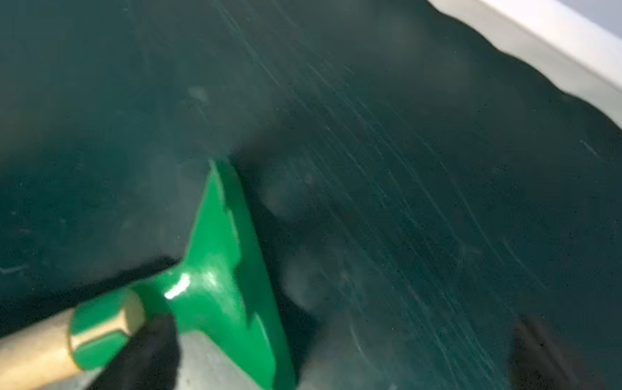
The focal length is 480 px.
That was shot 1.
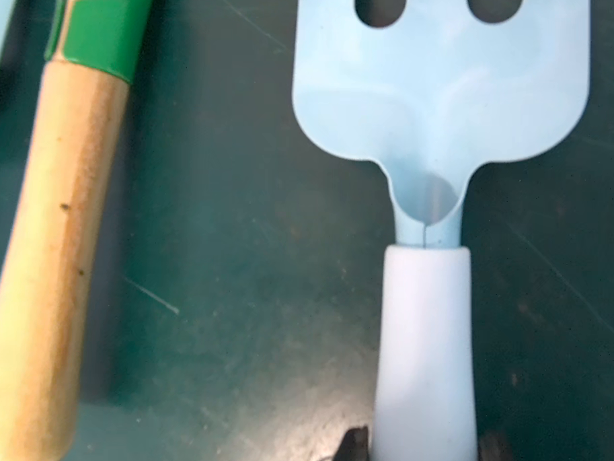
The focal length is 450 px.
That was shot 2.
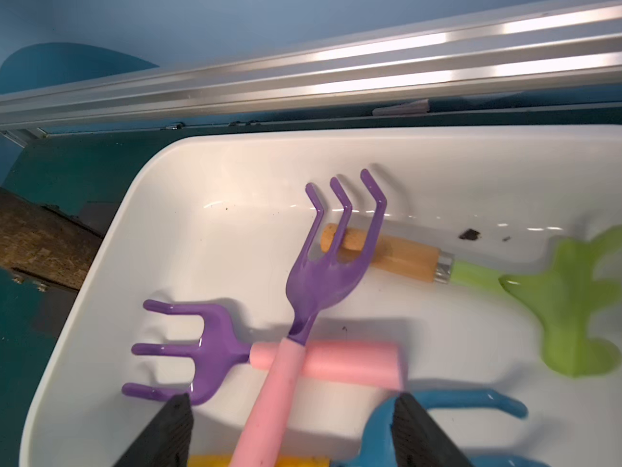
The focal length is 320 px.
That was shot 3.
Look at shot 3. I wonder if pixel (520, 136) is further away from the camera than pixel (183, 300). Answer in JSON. {"result": false}
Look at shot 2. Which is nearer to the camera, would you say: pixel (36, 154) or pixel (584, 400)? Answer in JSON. {"result": "pixel (584, 400)"}
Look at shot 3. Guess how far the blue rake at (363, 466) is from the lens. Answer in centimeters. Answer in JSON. {"result_cm": 18.7}
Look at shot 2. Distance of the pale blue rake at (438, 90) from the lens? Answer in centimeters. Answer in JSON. {"result_cm": 10.0}
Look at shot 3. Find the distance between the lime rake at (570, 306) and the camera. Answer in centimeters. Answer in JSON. {"result_cm": 19.9}
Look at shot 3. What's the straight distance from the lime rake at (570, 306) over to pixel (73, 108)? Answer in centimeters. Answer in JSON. {"result_cm": 48.7}
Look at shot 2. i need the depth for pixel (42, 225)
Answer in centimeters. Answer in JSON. {"result_cm": 12.0}
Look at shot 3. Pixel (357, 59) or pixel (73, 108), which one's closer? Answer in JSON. {"result": "pixel (357, 59)"}
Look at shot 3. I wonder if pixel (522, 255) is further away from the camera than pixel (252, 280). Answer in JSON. {"result": false}
